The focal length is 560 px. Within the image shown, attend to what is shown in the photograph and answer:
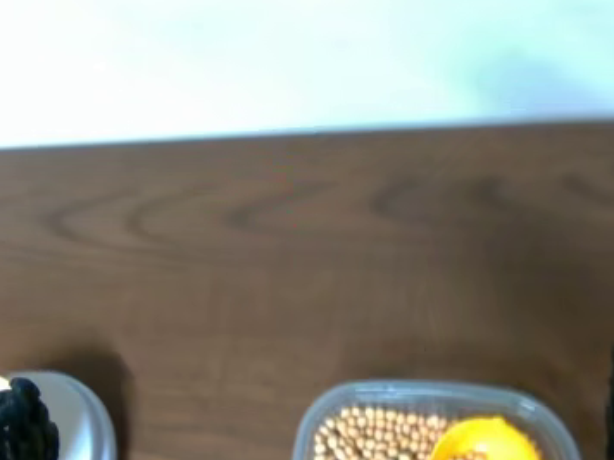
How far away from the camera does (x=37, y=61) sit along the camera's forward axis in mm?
530

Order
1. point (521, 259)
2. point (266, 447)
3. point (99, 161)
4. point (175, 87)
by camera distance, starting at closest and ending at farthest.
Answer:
point (266, 447), point (521, 259), point (175, 87), point (99, 161)

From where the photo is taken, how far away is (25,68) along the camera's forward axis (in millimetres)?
539

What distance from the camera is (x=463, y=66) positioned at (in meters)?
0.484

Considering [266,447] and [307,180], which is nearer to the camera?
[266,447]

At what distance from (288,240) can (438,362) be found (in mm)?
169

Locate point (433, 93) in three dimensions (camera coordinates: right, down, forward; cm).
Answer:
(11.8, -12.6, 51.5)

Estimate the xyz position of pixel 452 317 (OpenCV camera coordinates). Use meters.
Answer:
(0.114, 0.069, 0.438)

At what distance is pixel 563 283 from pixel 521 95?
7.04 inches

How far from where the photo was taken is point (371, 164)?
21.11 inches

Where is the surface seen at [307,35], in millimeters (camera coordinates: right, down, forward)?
(1, -165, 471)

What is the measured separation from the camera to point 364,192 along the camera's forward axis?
0.520 metres

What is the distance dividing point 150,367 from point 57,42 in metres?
0.305

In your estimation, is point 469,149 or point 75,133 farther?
point 75,133

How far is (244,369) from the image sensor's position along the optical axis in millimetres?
447

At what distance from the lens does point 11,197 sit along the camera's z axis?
60.3cm

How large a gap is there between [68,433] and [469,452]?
278mm

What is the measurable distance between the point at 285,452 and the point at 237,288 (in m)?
0.144

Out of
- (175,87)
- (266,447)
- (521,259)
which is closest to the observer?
(266,447)

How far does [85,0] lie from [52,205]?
220 millimetres

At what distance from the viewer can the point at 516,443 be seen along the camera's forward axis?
12.95 inches

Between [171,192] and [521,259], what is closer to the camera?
[521,259]

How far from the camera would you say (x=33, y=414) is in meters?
0.087
